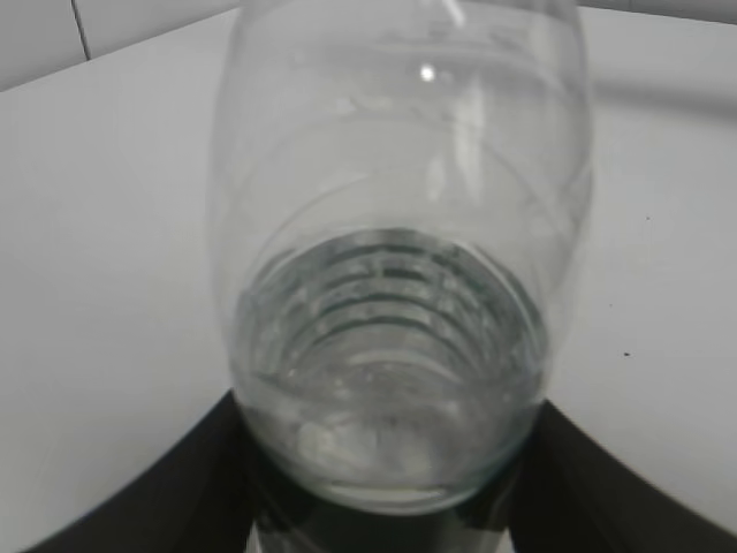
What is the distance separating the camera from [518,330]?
0.660 feet

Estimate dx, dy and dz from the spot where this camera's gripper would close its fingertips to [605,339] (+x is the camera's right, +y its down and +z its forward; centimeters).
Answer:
(7.9, -0.7, 7.7)

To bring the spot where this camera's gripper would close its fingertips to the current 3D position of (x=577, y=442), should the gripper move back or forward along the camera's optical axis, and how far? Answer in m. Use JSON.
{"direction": "back", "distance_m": 0.029}

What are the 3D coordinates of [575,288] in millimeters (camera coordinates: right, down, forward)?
(80, 12, 221)

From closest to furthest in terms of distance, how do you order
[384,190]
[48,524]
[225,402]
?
[225,402] < [48,524] < [384,190]

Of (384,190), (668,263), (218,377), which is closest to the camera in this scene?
(218,377)

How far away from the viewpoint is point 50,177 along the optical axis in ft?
0.939

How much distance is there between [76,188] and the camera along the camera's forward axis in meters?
0.279

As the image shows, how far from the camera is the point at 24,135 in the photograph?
329 mm

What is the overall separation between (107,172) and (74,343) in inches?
5.19

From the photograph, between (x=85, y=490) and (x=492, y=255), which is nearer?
(x=85, y=490)

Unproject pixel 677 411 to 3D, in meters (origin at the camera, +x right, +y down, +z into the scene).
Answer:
(0.093, 0.046, 0.172)

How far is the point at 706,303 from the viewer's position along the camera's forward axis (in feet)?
0.701

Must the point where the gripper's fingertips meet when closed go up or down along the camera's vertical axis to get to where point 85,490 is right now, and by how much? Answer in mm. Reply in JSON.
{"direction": "down", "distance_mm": 25}

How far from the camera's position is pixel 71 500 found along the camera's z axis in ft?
0.477

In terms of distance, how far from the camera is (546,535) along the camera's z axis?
0.091 metres

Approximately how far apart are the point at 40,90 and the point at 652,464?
0.420 meters

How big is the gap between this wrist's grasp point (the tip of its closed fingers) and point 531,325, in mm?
102

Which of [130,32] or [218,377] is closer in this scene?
[218,377]

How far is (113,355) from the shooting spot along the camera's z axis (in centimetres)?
18.7

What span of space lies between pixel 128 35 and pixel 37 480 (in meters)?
0.459

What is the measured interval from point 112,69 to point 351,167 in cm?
24.9

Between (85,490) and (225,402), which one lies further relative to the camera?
(85,490)

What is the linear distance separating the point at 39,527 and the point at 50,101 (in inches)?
12.41

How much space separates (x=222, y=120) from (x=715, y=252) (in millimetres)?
271

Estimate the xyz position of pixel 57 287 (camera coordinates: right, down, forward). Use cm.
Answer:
(-11.7, 1.1, 21.5)

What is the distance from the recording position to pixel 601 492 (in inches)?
3.07
